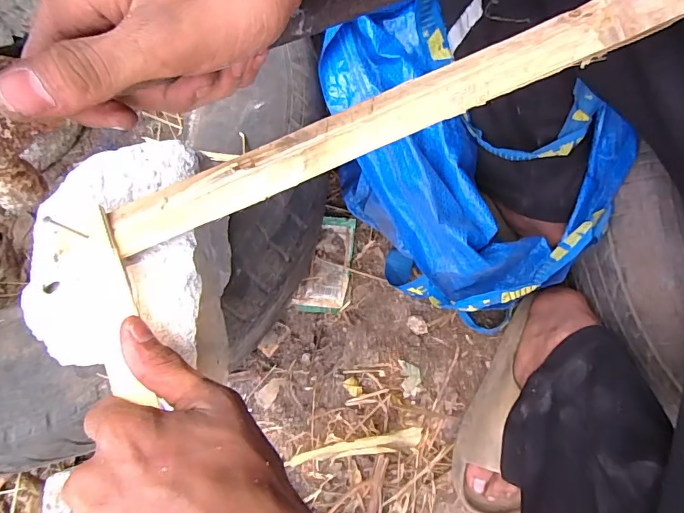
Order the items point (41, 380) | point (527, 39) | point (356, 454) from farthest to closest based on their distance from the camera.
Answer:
point (356, 454) > point (41, 380) > point (527, 39)

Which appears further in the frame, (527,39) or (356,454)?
(356,454)

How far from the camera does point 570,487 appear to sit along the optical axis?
36.2 cm

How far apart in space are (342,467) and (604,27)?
0.48 metres

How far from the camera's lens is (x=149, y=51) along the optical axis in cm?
16.4

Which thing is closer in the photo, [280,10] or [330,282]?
[280,10]

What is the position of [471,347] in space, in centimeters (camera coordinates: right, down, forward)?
(16.0, 11.2, 53.8)

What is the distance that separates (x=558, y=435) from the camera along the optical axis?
392mm

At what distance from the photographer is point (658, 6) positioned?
9.35 inches

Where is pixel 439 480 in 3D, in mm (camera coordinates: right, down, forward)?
(113, 259, 504)

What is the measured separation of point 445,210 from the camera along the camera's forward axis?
1.349 feet

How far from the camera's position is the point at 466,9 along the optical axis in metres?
0.40

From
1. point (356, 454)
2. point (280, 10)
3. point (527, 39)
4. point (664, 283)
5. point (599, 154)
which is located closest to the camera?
point (280, 10)

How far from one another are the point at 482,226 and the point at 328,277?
0.20 m

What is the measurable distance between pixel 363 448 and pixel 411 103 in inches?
15.83

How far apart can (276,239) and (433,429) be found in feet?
1.04

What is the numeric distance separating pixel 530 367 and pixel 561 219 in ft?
0.53

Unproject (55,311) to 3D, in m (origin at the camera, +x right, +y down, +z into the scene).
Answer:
(-0.172, 0.033, 0.262)

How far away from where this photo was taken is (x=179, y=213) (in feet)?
0.81

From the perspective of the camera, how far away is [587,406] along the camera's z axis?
370 millimetres

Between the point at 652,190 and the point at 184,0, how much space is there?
43.7cm

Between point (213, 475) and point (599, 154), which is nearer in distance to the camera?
point (213, 475)

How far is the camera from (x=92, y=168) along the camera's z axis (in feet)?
0.91
